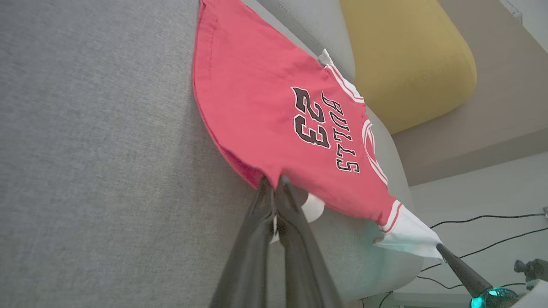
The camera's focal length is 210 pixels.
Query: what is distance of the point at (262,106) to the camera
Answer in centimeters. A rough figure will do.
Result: 25 centimeters from the camera.
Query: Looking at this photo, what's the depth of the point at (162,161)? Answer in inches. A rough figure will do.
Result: Roughly 6 inches from the viewpoint.
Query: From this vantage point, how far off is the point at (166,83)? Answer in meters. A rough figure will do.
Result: It's roughly 0.18 meters from the lens.
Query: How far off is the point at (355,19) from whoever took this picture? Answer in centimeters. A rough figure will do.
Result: Its depth is about 96 centimeters.
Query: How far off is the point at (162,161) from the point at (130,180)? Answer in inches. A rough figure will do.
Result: About 1 inch.
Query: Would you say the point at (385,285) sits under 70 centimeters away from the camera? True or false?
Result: true
